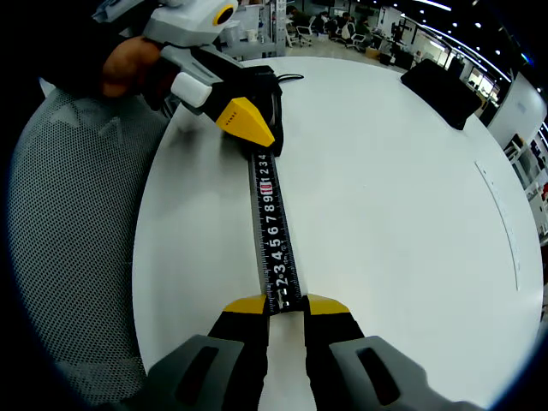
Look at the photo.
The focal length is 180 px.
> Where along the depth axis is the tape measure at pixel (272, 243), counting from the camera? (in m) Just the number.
0.131
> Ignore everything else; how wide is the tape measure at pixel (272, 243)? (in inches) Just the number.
1.0
